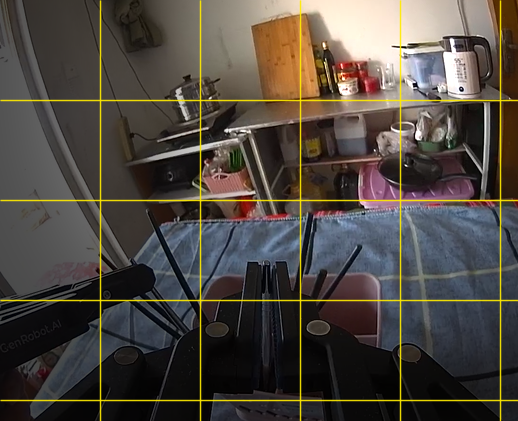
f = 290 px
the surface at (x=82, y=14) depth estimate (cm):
106.7
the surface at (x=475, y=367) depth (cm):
21.1
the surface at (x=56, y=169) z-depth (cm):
119.4
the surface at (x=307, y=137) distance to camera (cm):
145.6
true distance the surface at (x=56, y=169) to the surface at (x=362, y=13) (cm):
170.1
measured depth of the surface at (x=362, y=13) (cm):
112.6
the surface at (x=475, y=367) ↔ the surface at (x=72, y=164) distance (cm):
155.7
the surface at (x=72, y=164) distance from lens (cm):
120.1
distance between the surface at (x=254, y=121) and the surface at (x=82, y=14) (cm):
112.7
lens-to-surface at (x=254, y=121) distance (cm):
121.8
